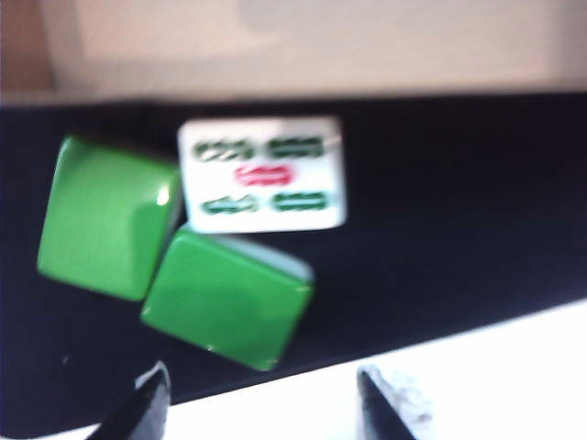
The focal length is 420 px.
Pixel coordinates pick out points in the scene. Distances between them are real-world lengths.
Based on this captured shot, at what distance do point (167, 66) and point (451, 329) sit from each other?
0.14 meters

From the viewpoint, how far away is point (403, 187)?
0.14 m

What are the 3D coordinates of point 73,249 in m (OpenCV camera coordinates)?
(-0.066, 0.008, 0.122)

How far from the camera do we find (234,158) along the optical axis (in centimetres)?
11.7

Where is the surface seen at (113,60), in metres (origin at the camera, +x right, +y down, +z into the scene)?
(-0.059, -0.051, 0.131)

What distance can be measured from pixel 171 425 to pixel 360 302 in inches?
3.53

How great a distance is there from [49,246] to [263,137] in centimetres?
7.0

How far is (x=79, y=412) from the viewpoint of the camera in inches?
6.36

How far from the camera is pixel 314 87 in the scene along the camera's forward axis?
13.4 cm

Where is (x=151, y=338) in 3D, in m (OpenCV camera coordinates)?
(-0.055, 0.043, 0.154)

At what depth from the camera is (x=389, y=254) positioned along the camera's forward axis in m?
0.15

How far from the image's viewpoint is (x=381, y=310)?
0.504 feet

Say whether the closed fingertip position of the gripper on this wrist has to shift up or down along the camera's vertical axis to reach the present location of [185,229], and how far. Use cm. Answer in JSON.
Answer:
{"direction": "up", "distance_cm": 3.5}

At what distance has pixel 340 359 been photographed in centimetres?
15.8

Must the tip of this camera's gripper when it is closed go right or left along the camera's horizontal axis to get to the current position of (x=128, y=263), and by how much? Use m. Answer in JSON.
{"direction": "left", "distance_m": 0.042}

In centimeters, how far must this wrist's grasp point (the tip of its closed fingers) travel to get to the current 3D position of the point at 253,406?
7.8

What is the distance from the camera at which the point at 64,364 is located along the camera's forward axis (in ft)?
0.51

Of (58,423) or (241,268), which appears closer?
(241,268)

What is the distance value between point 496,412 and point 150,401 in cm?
14.1

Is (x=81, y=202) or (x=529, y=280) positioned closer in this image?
(x=81, y=202)

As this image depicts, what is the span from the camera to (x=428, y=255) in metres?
0.15

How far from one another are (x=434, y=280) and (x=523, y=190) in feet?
0.14

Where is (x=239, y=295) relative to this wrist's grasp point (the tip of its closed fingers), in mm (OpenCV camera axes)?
(-9, -15, 30)

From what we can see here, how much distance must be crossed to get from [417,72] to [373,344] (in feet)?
0.32
